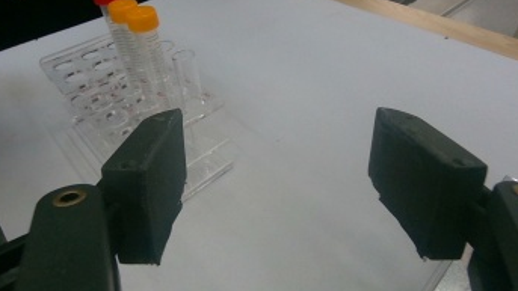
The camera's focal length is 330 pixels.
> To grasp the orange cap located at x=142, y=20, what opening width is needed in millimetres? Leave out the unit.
20
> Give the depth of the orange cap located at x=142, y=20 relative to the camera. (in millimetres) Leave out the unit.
219
